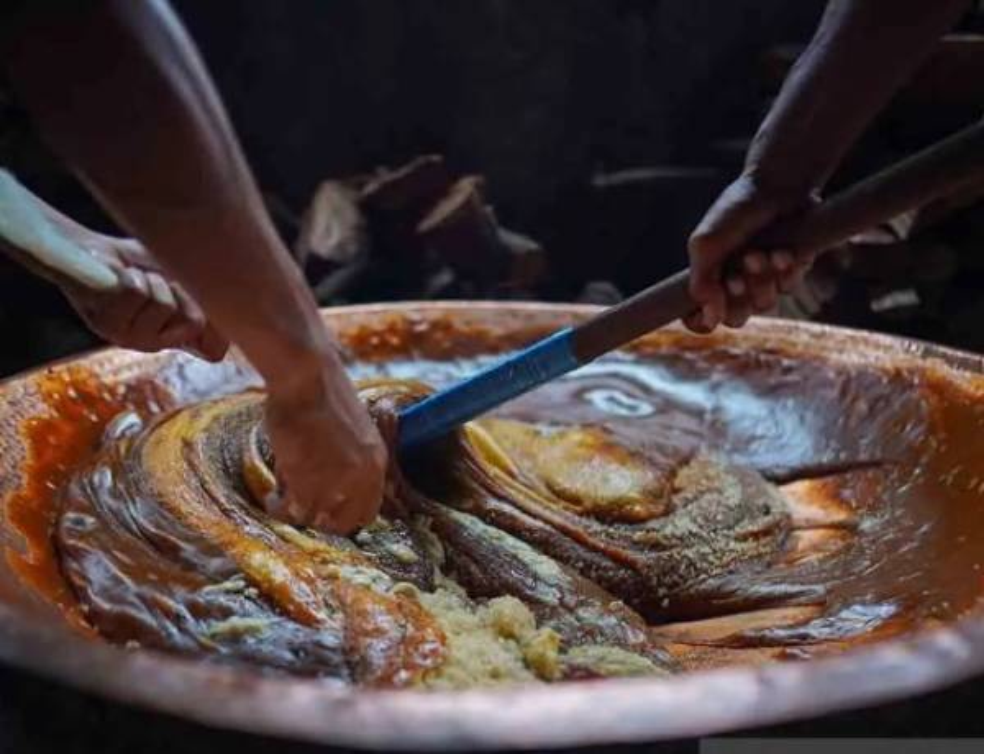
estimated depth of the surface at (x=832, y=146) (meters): 1.463
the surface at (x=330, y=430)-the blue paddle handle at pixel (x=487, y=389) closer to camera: surface at (x=330, y=430)
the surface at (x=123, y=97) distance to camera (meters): 1.075
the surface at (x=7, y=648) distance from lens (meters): 1.090
